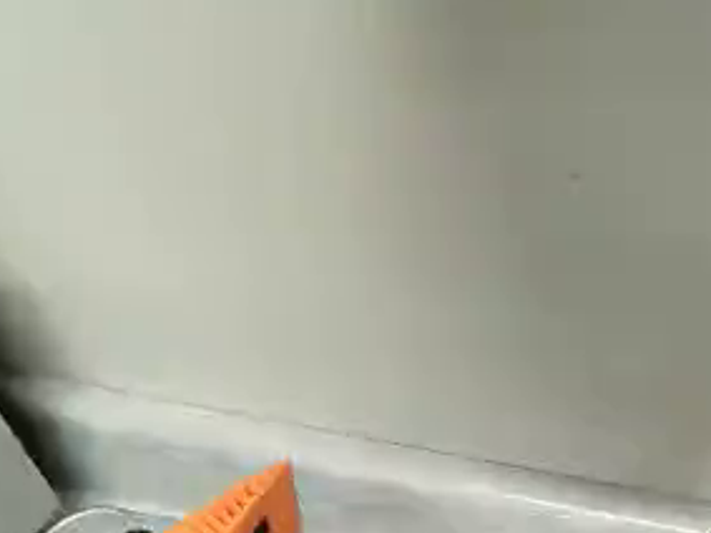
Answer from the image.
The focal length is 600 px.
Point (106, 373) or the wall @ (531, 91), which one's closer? The wall @ (531, 91)
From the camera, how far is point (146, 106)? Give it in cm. 37.5 cm
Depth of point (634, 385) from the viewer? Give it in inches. 12.2 in
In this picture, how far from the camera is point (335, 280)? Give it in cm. 37.3 cm
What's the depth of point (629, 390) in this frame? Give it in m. 0.312 m
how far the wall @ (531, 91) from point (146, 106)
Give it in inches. 8.4 in
